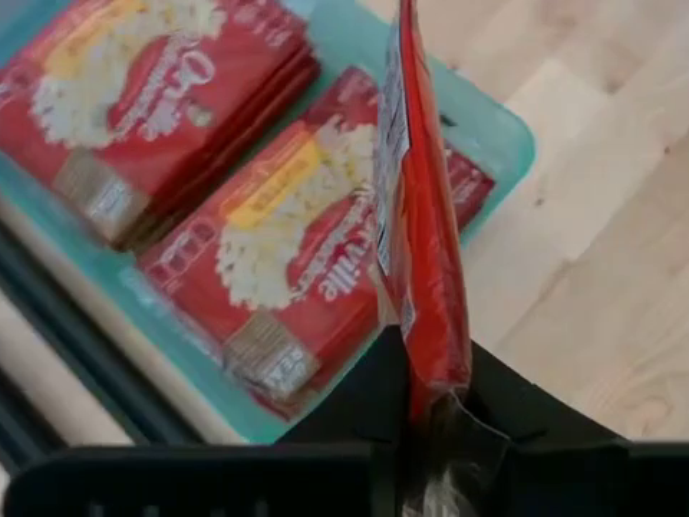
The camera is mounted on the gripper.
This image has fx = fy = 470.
> I need the actual distance from pixel (x=638, y=411) to pixel (x=280, y=399), not the on-screen one. (in centimetres)
approximately 18.9 cm
> does pixel (x=662, y=387) exceed 40 cm in distance from the camera
Write 1 for yes and 0 for no.
0
> How much larger is the depth of pixel (x=10, y=231) than that of pixel (x=36, y=63)? (in centimetres)
approximately 4.6 cm
> Answer this for the image: pixel (x=164, y=201) closer to the camera than pixel (x=280, y=399)? Write 1 for yes and 0 for no.
0
> At what distance from the camera does pixel (x=313, y=372) appear? (in centimetres)
approximately 21.8 cm
> Pixel (x=638, y=411): less than 30 cm from camera? Write 1 for yes and 0 for no.
1
> How far from pixel (x=313, y=372) is pixel (x=10, y=231)? (in centimetres)
approximately 20.9 cm
